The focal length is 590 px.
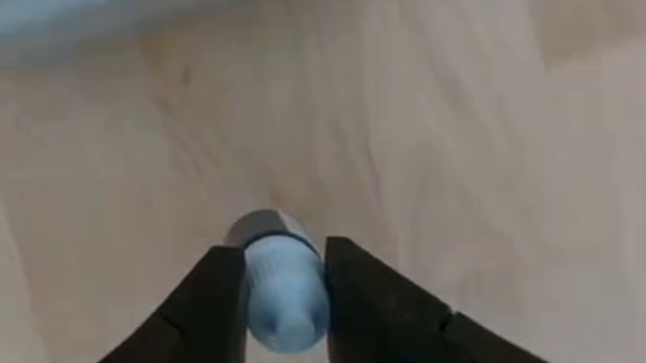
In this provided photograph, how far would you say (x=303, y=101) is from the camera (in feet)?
0.471

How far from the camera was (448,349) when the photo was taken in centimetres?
6.9

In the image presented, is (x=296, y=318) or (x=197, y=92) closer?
(x=296, y=318)

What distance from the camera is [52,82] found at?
13.9cm

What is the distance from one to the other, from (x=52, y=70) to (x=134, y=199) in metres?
0.039

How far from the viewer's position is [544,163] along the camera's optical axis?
148 millimetres

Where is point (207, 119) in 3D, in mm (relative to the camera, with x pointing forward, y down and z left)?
(142, -15, 29)

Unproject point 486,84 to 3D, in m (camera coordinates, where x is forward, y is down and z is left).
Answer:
(0.146, -0.023, -0.037)

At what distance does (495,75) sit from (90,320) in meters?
0.115

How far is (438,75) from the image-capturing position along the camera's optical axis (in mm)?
145

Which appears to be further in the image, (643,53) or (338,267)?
(643,53)

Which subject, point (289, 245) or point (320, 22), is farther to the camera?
point (320, 22)

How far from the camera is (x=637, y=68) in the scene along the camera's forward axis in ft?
0.486

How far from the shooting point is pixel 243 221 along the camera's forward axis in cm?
13.6

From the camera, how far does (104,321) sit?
144 millimetres

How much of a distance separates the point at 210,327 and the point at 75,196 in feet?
0.288

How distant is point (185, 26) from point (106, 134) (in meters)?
0.033

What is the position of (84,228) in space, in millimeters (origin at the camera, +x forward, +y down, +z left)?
(142, 12, 60)

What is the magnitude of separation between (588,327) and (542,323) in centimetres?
1.0

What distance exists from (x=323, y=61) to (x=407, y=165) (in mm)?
32

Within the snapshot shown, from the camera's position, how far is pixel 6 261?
0.464 ft
